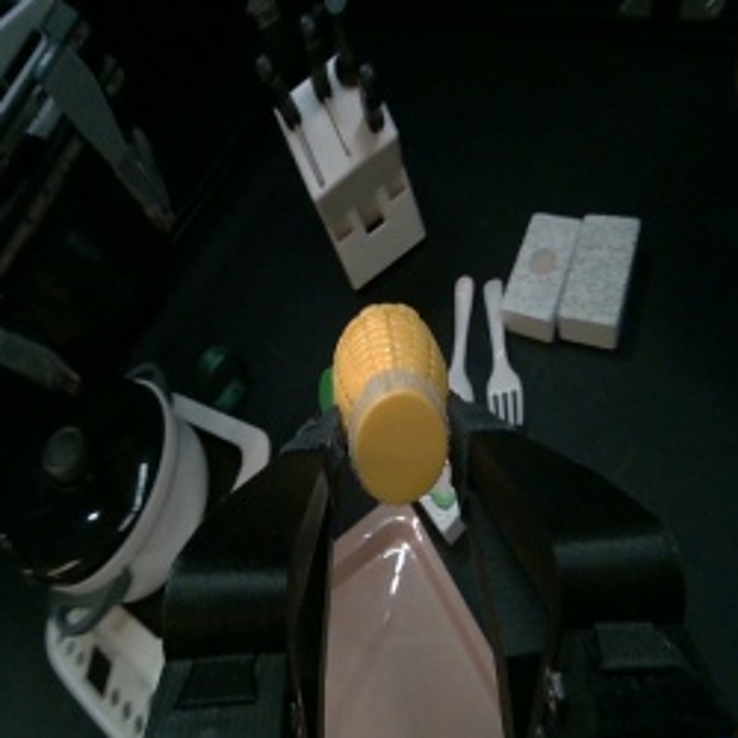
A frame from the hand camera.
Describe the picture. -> A black gripper holds a toy corn cob above a dark surface with kitchen items around it.
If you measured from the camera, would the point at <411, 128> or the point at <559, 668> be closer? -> point at <559, 668>
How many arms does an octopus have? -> An octopus has eight arms.
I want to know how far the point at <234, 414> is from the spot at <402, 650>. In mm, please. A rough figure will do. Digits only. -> 217
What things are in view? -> A toy corn cob, a knife block, a fork, a lidded pot, a pink tray, two speckled blocks and a black gripper.
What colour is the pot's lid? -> Black
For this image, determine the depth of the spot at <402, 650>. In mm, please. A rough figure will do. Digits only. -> 273
